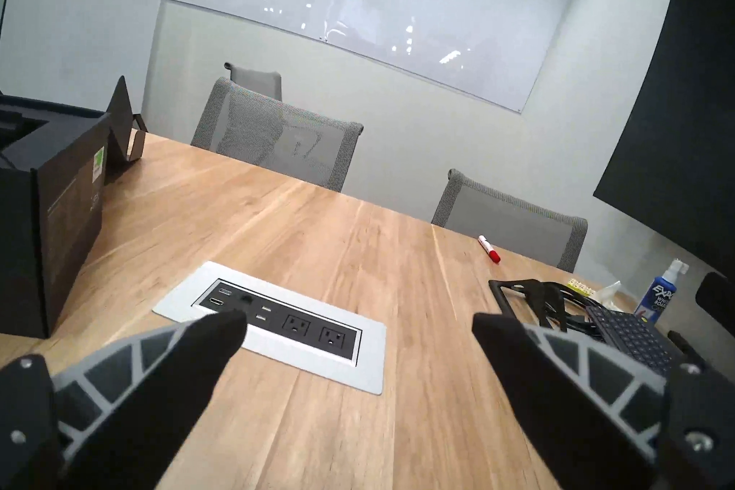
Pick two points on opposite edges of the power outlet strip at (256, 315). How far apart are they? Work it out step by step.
True size ≈ 24.8 cm
Opposite edges: (176, 286), (384, 361)
Apparent size = √((384 - 176)² + (361 - 286)²) = 221 px
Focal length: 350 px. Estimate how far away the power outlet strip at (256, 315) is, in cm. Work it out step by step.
Depth = focal length × true size / apparent size = 350 × 24.8 / 221 = 39.3 cm
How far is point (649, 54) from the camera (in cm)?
111.7
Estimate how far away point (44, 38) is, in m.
1.502
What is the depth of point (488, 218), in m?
0.980
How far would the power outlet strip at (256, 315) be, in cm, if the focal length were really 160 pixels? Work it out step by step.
Depth = focal length × true size / apparent size = 160 × 24.8 / 221 = 18.0 cm
